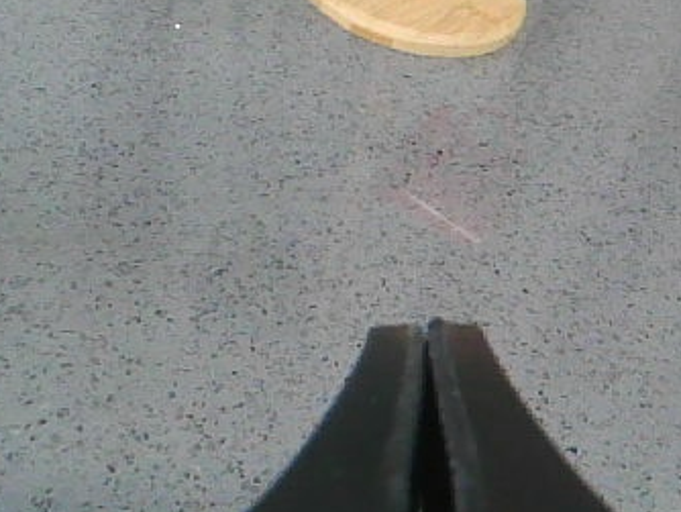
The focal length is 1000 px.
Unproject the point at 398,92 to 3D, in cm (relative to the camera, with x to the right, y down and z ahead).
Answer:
(2.8, -8.0, 49.0)

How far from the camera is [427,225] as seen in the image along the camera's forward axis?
421 mm

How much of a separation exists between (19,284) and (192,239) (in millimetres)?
63

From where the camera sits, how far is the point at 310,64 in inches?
19.36

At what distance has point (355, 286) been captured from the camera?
1.269 feet

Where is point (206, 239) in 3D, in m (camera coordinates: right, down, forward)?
(-0.051, -0.007, 0.389)

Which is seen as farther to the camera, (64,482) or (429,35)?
(429,35)

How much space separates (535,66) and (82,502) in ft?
1.109

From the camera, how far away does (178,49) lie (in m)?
0.478

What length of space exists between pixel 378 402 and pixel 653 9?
58.0 centimetres

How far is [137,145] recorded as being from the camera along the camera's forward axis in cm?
42.2

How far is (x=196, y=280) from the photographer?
374mm

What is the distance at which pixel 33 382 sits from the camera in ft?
1.083

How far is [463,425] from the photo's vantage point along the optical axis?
0.089 meters

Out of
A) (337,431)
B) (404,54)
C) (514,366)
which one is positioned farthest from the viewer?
(404,54)

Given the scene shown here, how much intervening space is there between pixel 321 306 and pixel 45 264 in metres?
0.098

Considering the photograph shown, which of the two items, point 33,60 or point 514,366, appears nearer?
point 514,366

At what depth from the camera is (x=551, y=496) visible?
0.252 ft

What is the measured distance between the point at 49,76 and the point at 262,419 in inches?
7.75

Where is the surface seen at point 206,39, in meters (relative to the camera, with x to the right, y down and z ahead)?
(-0.065, -0.105, 0.488)

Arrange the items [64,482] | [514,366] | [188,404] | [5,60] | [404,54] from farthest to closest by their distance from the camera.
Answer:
[404,54] > [5,60] > [514,366] > [188,404] > [64,482]

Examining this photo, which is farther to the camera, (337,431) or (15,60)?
(15,60)

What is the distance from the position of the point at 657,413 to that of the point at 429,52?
233mm
